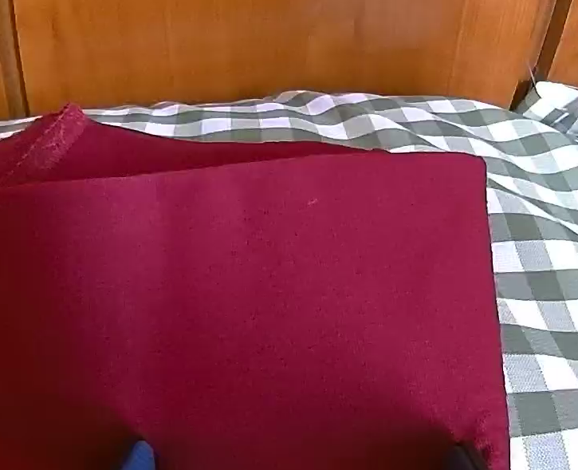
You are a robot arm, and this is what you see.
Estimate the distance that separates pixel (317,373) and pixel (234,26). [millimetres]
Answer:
260 millimetres
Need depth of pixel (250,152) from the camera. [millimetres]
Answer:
180 millimetres
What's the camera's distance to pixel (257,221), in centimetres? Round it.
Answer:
14 centimetres
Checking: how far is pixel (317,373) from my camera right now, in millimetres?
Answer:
115 millimetres
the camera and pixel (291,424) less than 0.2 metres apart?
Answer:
yep
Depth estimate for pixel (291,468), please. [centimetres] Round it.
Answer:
10 centimetres
